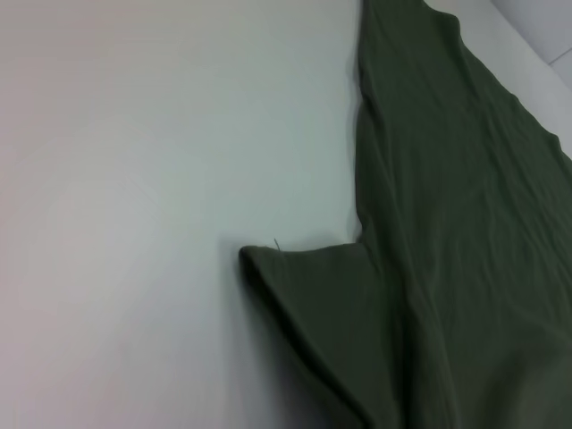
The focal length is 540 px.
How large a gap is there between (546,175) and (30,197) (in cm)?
57.3

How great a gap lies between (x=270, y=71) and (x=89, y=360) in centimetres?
20.7

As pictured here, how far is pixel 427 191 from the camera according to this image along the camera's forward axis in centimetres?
38.1

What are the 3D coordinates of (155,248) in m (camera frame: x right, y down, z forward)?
(-0.045, 0.011, 0.199)

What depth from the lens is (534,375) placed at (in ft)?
1.165

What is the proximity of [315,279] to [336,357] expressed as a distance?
3.7 centimetres

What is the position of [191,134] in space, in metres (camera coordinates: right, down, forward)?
(-0.040, -0.038, 0.244)

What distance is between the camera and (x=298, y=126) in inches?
12.23

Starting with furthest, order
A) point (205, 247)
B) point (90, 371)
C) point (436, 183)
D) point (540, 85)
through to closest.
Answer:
point (540, 85) → point (436, 183) → point (205, 247) → point (90, 371)

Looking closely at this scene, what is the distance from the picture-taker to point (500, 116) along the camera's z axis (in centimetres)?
58.9

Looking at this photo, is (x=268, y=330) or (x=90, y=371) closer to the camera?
(x=90, y=371)

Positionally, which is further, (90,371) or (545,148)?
(545,148)

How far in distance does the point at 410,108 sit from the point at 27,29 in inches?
11.91

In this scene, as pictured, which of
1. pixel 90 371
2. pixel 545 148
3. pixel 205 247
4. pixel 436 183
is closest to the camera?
pixel 90 371

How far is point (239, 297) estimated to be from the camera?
0.216 m

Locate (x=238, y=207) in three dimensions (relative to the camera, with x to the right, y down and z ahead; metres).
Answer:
(-0.019, -0.005, 0.241)

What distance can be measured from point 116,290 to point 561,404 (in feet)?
1.045

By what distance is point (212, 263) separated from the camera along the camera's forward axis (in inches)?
8.47

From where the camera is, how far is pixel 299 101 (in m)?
0.325

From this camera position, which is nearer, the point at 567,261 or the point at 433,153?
the point at 433,153

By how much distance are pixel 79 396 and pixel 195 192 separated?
0.096 metres

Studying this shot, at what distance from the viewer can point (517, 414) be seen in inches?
12.41

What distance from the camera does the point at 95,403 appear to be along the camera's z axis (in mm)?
158
